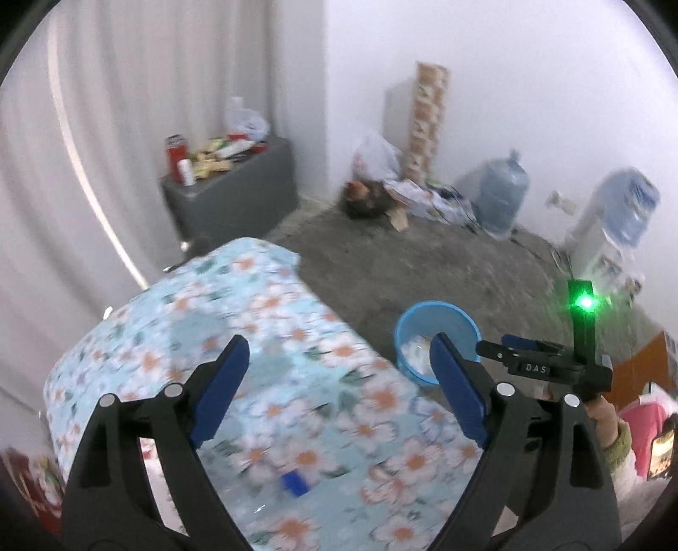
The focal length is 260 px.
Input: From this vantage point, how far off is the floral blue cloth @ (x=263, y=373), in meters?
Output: 0.329 m
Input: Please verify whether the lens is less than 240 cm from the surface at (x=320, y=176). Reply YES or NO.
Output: YES
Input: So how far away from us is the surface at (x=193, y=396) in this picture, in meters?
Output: 0.064 m
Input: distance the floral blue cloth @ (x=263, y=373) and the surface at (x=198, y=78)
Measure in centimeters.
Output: 125.7 cm
